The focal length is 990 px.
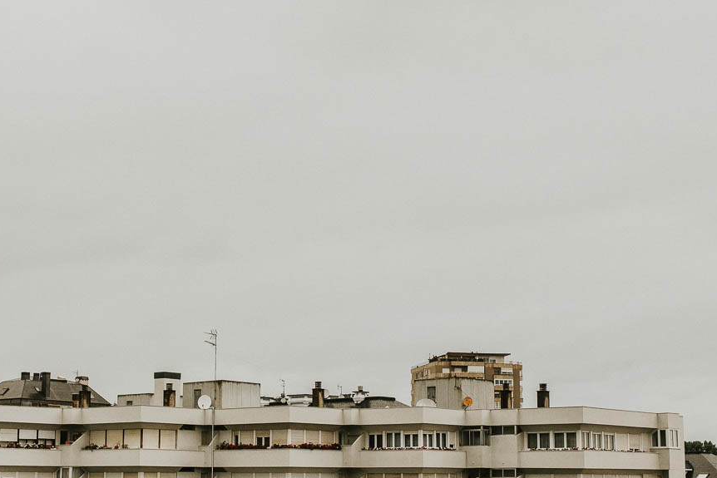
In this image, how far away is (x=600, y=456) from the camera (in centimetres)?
7010

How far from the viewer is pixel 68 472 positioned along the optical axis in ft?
233

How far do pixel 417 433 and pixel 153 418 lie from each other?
1888 centimetres

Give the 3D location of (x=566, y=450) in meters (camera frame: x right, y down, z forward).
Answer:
(14.45, 14.92, 69.28)

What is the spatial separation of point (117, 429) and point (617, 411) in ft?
120

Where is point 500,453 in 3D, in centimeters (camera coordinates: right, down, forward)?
(1018, 1555, 7110)

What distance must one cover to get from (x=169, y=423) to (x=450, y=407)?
2100cm

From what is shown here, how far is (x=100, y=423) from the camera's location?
232 feet

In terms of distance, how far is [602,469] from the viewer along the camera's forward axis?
70430 millimetres

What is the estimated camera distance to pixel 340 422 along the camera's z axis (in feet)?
234

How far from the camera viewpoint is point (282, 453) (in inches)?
2687

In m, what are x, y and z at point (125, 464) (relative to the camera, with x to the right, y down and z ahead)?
(-16.55, 16.06, 68.43)

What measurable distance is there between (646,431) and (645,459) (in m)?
2.69

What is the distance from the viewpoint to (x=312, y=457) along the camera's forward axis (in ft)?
226

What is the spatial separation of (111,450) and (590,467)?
33959 millimetres

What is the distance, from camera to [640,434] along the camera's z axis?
76.0m

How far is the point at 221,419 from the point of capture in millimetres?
71699

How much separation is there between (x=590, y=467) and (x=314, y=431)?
63.7 feet
